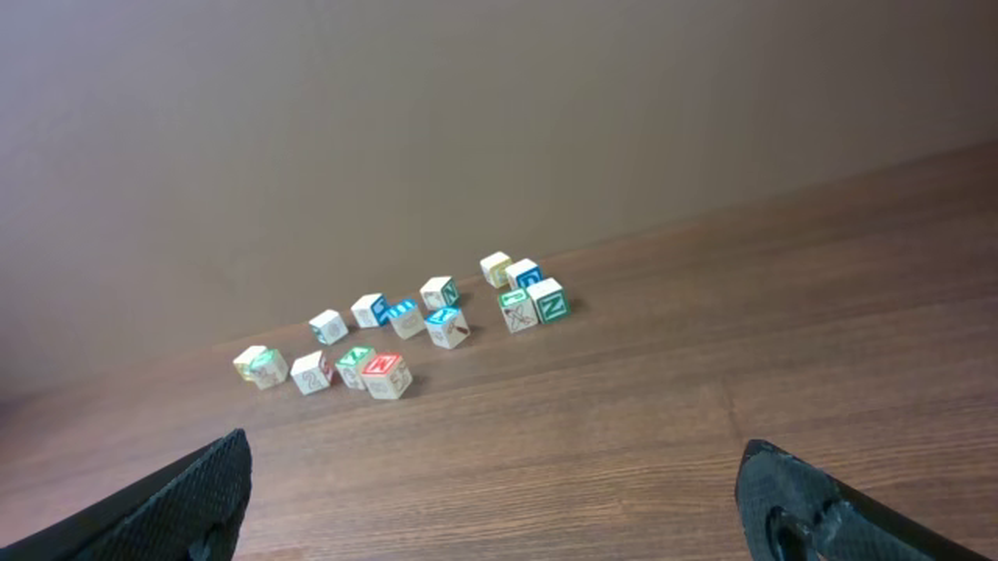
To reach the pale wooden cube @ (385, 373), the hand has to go left.
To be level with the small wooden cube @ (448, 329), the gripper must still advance 14.4 inches.
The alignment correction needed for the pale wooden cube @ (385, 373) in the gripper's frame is 3.9 inches left and 7.6 inches down.
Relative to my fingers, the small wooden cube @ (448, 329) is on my left.
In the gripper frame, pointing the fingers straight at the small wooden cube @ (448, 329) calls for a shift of 1.9 inches left and 7.2 inches down.
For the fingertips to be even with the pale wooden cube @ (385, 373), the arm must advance 12.0 inches.
